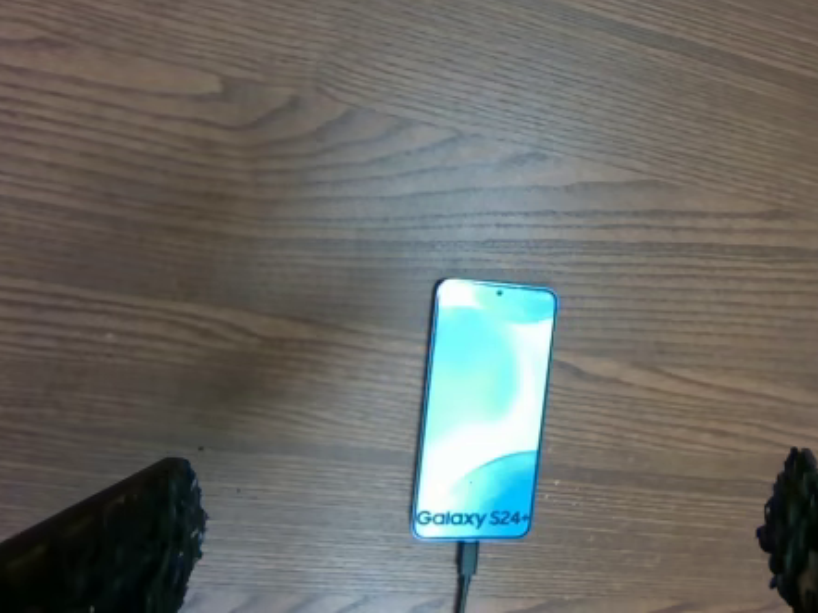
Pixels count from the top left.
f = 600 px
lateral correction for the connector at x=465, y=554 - left
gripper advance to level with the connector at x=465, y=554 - 0.188 meters
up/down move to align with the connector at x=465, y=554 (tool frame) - 0.244 meters down
